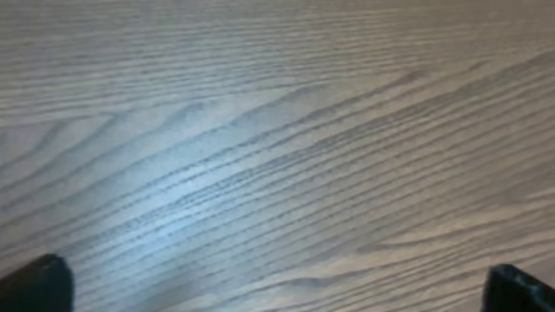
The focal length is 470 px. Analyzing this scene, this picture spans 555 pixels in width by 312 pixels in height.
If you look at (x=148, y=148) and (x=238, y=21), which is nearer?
(x=148, y=148)

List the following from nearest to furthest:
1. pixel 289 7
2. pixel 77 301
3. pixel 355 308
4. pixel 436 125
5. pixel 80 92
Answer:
pixel 77 301
pixel 80 92
pixel 355 308
pixel 289 7
pixel 436 125

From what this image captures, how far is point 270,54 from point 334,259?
14.8 centimetres

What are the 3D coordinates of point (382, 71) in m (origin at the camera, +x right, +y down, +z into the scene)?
(0.083, -0.066, 0.365)

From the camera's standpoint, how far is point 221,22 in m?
0.33

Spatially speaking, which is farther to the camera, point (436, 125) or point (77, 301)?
point (436, 125)

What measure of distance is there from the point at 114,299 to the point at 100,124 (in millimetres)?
102

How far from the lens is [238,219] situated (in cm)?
30.4

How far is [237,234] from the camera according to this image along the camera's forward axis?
0.991 feet

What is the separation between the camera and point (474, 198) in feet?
1.22

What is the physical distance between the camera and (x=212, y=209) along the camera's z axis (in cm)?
29.9

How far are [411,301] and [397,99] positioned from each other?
14.8 cm

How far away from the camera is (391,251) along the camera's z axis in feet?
1.11

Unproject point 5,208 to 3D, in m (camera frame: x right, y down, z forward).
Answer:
(-0.149, 0.028, 0.260)

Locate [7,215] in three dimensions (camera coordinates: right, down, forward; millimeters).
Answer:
(-147, 32, 260)

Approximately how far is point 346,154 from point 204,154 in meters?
0.10

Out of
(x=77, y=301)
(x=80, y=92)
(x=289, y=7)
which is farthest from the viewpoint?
(x=289, y=7)

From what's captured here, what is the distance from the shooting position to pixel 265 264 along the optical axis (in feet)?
1.00

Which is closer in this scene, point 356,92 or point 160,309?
point 160,309

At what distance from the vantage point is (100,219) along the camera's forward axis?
276 mm

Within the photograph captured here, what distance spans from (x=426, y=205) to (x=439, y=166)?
3.4 cm

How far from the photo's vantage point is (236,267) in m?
0.30

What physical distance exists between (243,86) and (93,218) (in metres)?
0.13
